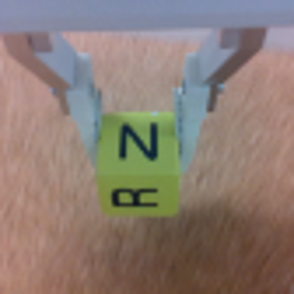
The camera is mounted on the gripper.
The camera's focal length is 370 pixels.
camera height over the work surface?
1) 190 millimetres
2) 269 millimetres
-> 1
